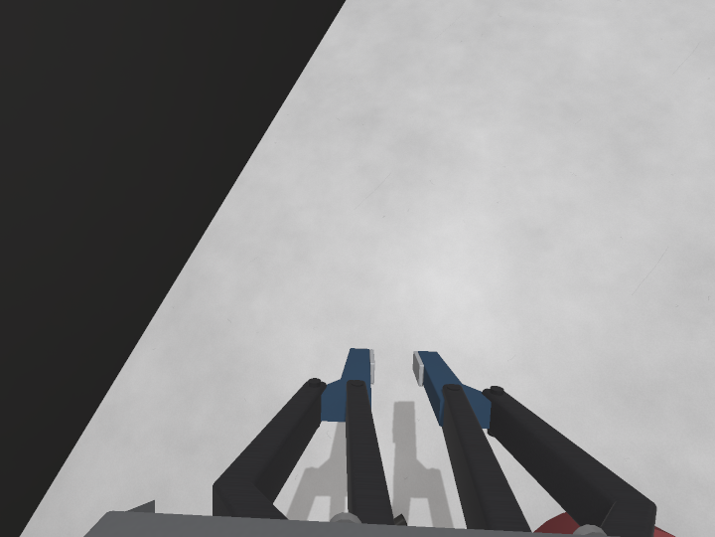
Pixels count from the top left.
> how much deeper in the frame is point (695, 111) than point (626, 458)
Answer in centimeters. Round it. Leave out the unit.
7
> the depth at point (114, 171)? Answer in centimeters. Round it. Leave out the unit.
37
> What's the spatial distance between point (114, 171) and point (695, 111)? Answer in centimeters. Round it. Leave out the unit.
54
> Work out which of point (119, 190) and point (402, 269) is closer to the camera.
point (402, 269)
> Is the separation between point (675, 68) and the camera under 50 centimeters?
yep
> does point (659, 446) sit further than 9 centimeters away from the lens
yep
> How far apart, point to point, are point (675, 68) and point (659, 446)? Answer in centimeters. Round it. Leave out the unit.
29
